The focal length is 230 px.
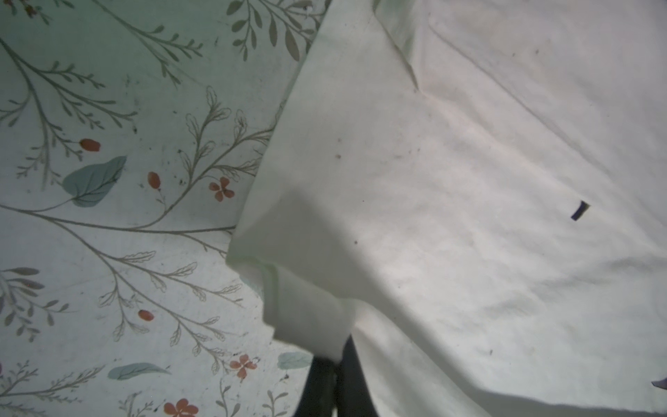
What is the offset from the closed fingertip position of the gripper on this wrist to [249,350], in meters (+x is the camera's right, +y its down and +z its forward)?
(-0.051, 0.031, 0.051)

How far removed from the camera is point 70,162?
115 mm

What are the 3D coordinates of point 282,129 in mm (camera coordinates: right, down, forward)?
(-27, -40, 127)

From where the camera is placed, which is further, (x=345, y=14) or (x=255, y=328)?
(x=255, y=328)

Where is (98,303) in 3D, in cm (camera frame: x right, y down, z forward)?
(-12.8, 4.8, 12.7)

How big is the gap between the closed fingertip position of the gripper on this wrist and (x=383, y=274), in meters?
0.063

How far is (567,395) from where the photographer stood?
191mm

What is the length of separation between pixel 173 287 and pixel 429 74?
0.602 feet

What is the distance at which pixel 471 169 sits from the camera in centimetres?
14.5

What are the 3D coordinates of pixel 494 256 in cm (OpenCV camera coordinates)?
(10.9, 3.0, 15.8)

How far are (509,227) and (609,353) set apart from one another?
15.1 centimetres

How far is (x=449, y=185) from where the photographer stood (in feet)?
0.475

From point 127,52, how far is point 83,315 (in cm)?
13.1

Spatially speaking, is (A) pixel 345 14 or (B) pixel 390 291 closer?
(A) pixel 345 14

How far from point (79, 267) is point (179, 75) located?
107 millimetres

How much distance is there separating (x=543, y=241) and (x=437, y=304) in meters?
0.085

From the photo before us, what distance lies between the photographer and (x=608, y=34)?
5.67 inches

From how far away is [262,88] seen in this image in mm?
122

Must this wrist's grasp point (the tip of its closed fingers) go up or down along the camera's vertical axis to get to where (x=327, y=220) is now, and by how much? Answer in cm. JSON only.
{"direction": "up", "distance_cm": 4.5}

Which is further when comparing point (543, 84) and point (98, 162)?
point (543, 84)

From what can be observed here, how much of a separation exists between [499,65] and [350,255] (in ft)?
0.447

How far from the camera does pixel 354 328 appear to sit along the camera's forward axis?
139mm

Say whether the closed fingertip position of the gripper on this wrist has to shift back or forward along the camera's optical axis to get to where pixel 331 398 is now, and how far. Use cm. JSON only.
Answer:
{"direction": "back", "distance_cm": 3.0}

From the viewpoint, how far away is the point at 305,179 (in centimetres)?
13.2

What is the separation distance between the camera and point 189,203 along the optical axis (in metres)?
0.126
